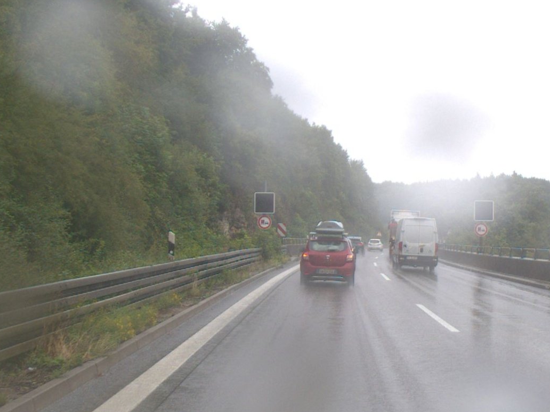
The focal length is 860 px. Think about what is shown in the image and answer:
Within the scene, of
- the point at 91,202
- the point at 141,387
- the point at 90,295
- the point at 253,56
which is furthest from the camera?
the point at 253,56

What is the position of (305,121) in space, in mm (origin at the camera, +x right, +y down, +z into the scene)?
(1639, -4354, 46700)

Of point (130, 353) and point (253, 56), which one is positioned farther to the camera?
point (253, 56)

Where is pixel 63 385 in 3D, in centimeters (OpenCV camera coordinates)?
(-194, 159, 812)

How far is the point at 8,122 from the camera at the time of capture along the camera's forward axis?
14822mm

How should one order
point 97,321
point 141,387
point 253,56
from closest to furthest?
point 141,387 → point 97,321 → point 253,56

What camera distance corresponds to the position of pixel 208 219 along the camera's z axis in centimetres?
3863

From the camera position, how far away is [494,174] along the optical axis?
47089mm

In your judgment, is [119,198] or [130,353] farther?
[119,198]

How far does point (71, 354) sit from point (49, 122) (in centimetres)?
622

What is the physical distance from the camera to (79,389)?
8.56 meters

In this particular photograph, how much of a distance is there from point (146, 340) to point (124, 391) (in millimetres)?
3241

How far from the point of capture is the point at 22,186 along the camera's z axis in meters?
15.0

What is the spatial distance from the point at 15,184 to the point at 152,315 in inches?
132

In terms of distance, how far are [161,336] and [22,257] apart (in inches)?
101

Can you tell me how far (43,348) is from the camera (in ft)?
30.7

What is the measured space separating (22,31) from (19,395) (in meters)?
13.9

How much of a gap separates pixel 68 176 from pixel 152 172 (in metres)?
14.5

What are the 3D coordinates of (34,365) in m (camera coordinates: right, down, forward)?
(-2.43, 1.55, 8.96)

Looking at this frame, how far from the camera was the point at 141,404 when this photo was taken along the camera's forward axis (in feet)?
26.1

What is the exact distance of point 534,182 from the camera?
46384 millimetres

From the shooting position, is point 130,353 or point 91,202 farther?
point 91,202

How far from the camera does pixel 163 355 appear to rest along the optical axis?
10.9 metres
